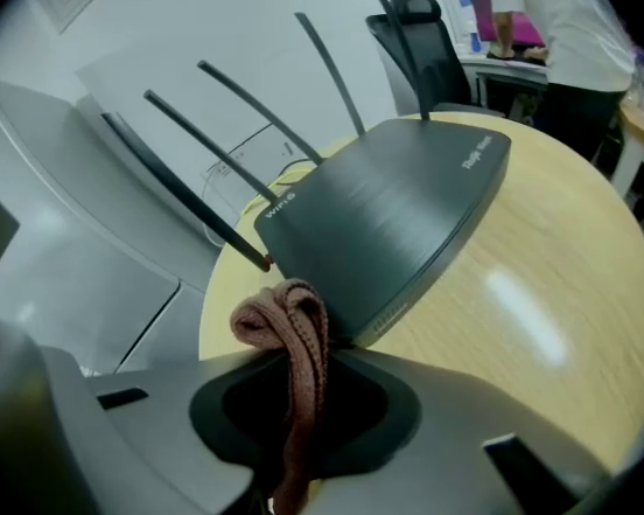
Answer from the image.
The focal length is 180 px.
Between point (380, 343) and point (312, 127), the lens is nearest to point (380, 343).
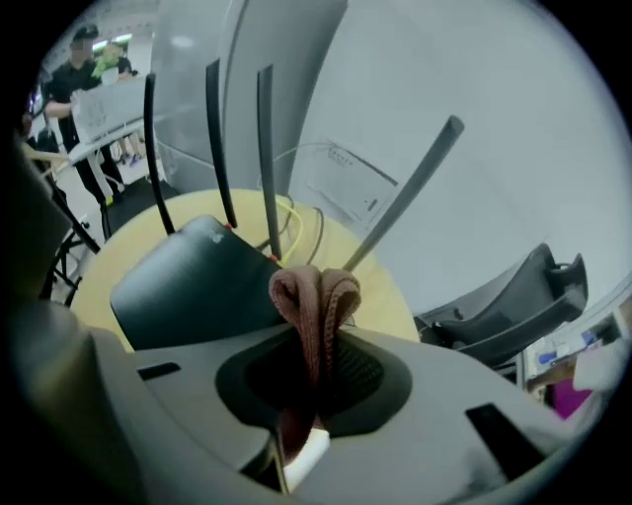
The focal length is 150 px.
Between point (265, 119) and point (253, 265), the lens is nearest to point (265, 119).
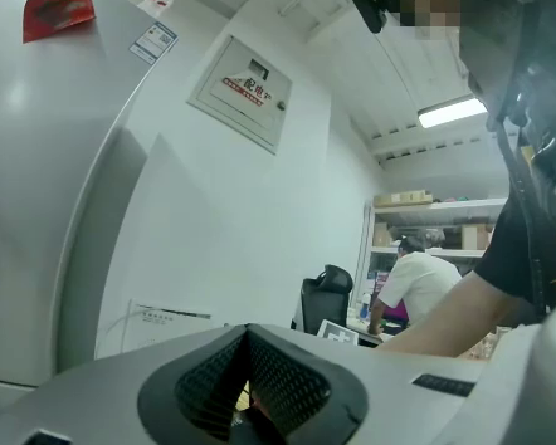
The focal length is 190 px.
Between point (235, 298) and point (362, 229), the lens is nearest to point (235, 298).
